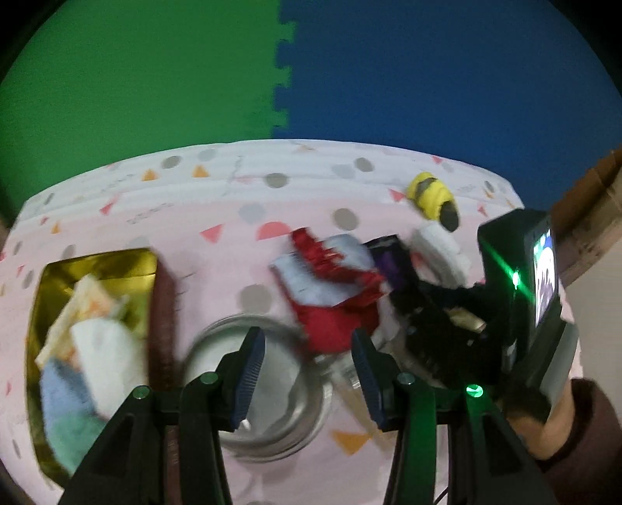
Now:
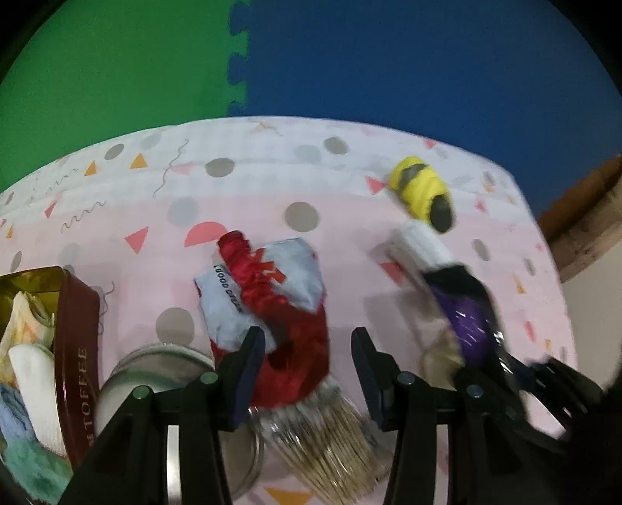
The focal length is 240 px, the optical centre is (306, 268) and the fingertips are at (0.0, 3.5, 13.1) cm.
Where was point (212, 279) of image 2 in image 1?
[288, 262]
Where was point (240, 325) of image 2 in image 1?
[317, 288]
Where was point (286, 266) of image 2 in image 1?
[344, 250]
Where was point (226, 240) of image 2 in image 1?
[298, 234]
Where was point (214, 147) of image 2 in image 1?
[267, 164]
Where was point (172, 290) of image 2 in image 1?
[250, 272]
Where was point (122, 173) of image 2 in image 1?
[185, 180]
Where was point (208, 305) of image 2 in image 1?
[289, 279]
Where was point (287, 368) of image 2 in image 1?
[352, 325]
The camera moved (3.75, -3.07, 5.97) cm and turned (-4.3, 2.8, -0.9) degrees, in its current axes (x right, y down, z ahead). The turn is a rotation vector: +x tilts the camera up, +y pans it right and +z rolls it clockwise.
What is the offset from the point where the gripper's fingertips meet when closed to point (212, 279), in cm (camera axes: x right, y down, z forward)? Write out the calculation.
Match in image 1: (288, 262)
Lens distortion: too large to triangulate
Depth ≈ 15.4 cm
Right of the camera ≈ -6.4 cm
Down from the camera ≈ 0.8 cm
Offset = (right, down, depth) − fingertips = (-6.4, 0.8, 15.4) − (0.0, 3.5, 13.1) = (-6.4, -2.7, 2.3) cm
If I closed now, would that point be between the fingertips? no
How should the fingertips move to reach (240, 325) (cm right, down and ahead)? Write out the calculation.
Match in image 1: (317, 288)
Lens distortion: small
Corrected for the turn = (317, 288) rotated by (4.3, -2.8, 0.9) degrees = (305, 270)
Parallax in x = 305 − 240 = 65 px
Pixels from centre = 305 − 306 = -1 px
Depth = (focal length × move right − pixels from centre × move ahead) ÷ parallax = (240 × 3.75 − (-1) × 5.97) ÷ 65 = (900 − (-5.97)) ÷ 65 = 905.97 ÷ 65 = 13.9 cm
Right of the camera ≈ -4.1 cm
Down from the camera ≈ 3.5 cm
Offset = (right, down, depth) − fingertips = (-4.1, 3.5, 13.9) − (0.0, 3.5, 13.1) = (-4.1, 0.0, 0.8) cm
If I closed now, would that point be between the fingertips? maybe
